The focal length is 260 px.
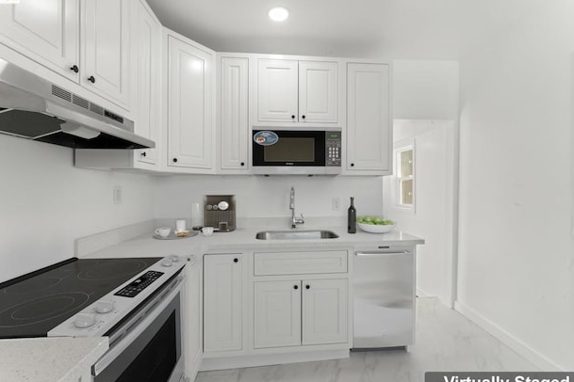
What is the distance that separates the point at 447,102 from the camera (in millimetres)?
2695

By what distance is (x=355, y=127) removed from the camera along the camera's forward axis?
88.5 inches

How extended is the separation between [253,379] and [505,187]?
7.98 ft

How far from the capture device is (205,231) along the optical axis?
200cm

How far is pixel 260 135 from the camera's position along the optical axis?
84.4 inches

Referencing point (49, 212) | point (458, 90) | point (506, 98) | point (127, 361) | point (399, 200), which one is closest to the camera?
point (127, 361)

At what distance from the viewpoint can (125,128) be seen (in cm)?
132

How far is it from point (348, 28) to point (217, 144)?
1.41m

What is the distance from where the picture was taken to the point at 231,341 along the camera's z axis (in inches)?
71.5

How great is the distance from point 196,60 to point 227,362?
7.38ft

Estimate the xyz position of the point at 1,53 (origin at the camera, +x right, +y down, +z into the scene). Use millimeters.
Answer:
(-838, -405, 789)

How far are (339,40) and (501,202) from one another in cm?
194

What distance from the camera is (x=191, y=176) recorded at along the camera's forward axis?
2.46 meters

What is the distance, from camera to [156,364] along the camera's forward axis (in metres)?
1.12

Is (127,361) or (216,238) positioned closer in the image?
(127,361)

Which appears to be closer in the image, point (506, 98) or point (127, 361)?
point (127, 361)

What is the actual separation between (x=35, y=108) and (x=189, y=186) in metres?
1.77

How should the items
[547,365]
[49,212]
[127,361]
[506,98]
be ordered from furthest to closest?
[506,98], [547,365], [49,212], [127,361]

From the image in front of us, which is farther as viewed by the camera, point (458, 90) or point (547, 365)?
point (458, 90)

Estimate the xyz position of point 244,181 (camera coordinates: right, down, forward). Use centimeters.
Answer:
(-40, -9, 250)

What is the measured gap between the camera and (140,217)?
7.11 ft

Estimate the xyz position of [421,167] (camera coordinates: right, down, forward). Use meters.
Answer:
(1.72, -0.29, 3.33)

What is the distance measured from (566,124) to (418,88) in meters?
1.25
